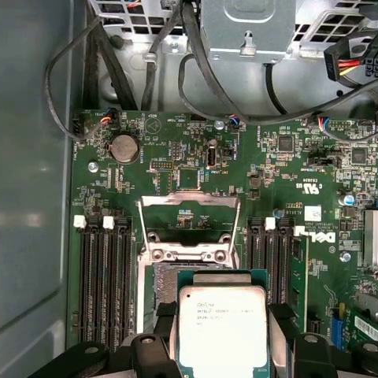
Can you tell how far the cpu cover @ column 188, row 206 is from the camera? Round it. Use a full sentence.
From where the picture was taken, the cpu cover @ column 188, row 206 is about 24 cm away.
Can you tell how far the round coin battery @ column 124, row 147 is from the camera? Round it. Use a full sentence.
From where the picture was taken, the round coin battery @ column 124, row 147 is about 23 cm away.
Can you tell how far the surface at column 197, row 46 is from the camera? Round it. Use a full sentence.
From where the picture was taken, the surface at column 197, row 46 is about 17 cm away.
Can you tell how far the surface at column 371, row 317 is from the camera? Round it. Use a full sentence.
From where the picture was taken, the surface at column 371, row 317 is about 19 cm away.
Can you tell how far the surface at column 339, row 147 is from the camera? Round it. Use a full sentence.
From where the picture was taken, the surface at column 339, row 147 is about 24 cm away.
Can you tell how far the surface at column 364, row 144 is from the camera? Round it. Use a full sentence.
From where the picture was taken, the surface at column 364, row 144 is about 24 cm away.
